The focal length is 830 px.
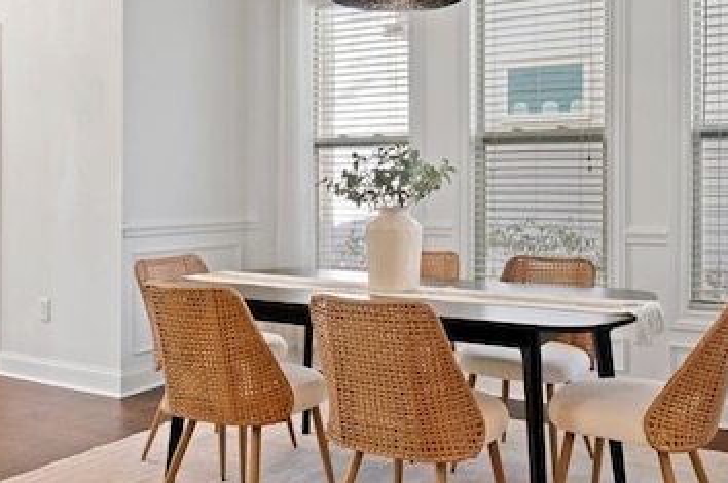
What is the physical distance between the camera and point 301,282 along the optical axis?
346 cm

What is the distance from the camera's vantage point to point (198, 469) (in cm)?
340

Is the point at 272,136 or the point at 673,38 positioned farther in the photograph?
the point at 272,136

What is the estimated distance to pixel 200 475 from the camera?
3330 millimetres

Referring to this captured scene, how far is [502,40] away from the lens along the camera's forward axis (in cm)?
453

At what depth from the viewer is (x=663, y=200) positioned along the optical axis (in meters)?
4.06

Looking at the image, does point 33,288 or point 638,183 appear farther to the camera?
point 33,288

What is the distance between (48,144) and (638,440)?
12.8 feet

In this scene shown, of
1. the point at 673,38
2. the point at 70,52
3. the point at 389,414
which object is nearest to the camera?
the point at 389,414

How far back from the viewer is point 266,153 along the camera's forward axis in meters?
5.41

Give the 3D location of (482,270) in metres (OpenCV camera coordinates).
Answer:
(0.67, 0.16, 4.66)

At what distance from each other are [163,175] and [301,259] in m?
0.96

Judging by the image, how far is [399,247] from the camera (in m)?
3.22

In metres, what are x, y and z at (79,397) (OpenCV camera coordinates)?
(-1.55, 0.85, 4.65)

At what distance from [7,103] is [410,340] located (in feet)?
12.9

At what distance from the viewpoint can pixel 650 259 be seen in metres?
4.11

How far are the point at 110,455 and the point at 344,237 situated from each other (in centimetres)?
208

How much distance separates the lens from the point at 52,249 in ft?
16.4

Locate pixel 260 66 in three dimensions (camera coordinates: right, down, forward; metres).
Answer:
(-0.68, -1.14, 5.39)

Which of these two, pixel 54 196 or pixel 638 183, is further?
pixel 54 196

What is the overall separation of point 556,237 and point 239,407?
2.39 m

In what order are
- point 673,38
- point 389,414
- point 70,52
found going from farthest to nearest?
point 70,52 → point 673,38 → point 389,414

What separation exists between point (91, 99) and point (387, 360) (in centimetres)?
319
